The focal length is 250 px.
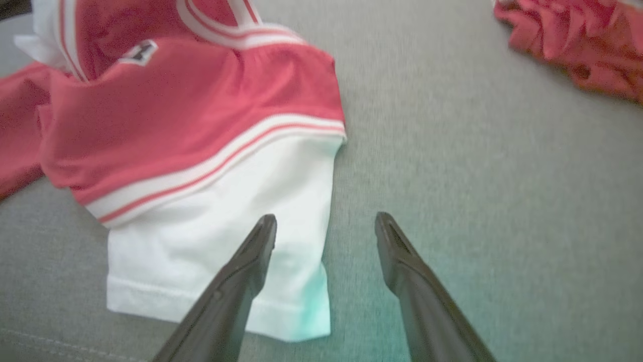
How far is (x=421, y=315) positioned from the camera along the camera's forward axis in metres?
0.066

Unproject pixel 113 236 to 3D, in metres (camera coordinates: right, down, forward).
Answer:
(-0.124, 0.021, 0.144)

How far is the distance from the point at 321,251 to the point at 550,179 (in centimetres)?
14.8

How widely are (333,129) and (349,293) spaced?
0.097 m

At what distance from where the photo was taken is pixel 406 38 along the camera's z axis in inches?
8.62

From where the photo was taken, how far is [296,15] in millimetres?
247

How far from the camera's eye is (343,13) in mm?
248

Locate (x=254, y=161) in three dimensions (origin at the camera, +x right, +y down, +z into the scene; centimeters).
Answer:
(-4.0, -2.3, 14.7)

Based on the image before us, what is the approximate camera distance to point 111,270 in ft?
0.456

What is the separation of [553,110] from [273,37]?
207 mm

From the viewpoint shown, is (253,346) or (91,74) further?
(91,74)

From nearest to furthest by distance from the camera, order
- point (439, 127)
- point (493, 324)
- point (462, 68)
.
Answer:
point (493, 324), point (439, 127), point (462, 68)

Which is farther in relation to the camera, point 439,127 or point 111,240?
point 439,127

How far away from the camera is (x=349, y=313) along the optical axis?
0.127 metres

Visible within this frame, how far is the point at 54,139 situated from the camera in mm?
126

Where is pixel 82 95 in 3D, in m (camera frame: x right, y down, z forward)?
(-0.128, -0.057, 0.126)

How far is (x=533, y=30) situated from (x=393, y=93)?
132 millimetres

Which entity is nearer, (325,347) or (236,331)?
(236,331)

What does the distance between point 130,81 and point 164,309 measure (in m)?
0.131

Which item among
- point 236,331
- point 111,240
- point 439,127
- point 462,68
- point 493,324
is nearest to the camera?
point 236,331

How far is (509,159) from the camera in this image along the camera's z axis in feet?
0.509

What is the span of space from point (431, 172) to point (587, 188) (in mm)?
96

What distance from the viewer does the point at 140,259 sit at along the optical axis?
13.9cm
